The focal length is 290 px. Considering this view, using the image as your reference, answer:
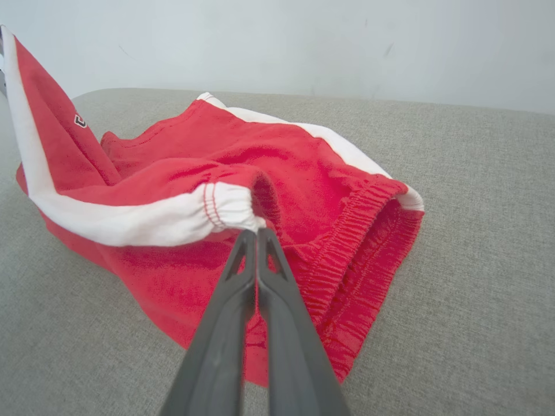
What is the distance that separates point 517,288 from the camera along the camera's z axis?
0.477 ft

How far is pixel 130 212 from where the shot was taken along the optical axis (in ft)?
0.415

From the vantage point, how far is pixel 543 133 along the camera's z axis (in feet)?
0.766

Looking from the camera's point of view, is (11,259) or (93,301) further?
(11,259)

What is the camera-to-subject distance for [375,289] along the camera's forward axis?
0.151 meters

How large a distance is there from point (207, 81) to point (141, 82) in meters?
0.201

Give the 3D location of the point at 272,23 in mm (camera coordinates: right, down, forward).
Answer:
(-8, -291, 464)

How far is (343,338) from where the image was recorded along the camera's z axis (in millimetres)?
134

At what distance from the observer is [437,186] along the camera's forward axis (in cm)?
20.3

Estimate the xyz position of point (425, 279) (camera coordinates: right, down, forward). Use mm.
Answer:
(82, 40, 156)

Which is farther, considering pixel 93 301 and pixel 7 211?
pixel 7 211

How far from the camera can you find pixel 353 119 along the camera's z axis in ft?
0.970

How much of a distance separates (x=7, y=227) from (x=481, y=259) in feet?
1.319

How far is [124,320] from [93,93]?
0.502m

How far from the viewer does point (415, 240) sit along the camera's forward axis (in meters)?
0.176

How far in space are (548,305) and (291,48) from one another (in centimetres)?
47.3

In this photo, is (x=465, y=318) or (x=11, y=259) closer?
(x=465, y=318)
